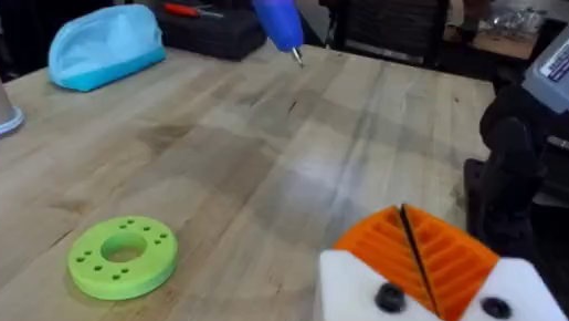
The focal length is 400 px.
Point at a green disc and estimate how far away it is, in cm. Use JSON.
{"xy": [124, 250], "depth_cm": 36.7}
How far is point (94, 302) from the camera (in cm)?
32.6
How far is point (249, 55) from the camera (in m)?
0.836
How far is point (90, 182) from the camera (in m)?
0.449
